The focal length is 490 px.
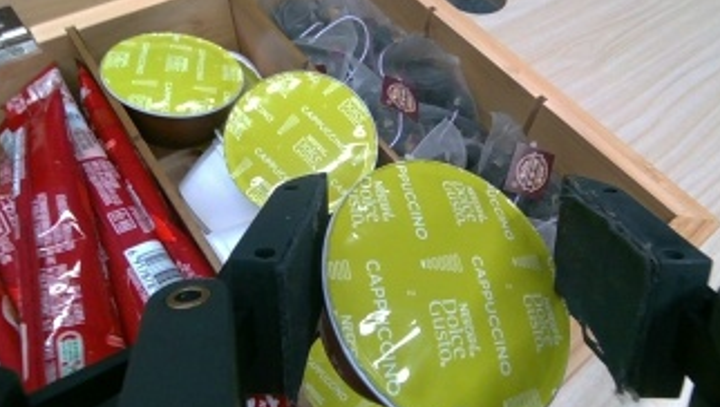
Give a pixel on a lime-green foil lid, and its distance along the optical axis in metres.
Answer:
[443, 311], 0.087 metres

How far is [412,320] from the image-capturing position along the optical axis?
3.38 inches

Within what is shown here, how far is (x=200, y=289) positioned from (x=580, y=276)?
0.065 metres

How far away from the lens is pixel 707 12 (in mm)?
342

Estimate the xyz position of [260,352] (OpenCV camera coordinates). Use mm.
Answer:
(-15, 22, 76)

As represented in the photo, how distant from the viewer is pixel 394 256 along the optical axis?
0.301 feet

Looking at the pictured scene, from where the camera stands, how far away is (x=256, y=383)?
3.04 inches

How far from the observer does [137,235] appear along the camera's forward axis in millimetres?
160

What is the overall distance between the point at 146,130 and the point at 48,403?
15.2 centimetres

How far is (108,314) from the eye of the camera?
0.470 ft

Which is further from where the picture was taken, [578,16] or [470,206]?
[578,16]

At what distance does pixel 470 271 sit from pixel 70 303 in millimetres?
110

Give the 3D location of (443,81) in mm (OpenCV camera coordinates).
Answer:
(37, -54, 211)

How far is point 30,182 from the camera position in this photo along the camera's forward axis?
0.518ft

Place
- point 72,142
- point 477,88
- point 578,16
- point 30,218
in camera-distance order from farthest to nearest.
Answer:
point 578,16
point 477,88
point 72,142
point 30,218

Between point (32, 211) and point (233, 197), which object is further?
point (233, 197)

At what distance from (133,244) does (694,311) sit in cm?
15.0

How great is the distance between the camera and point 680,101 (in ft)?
0.959
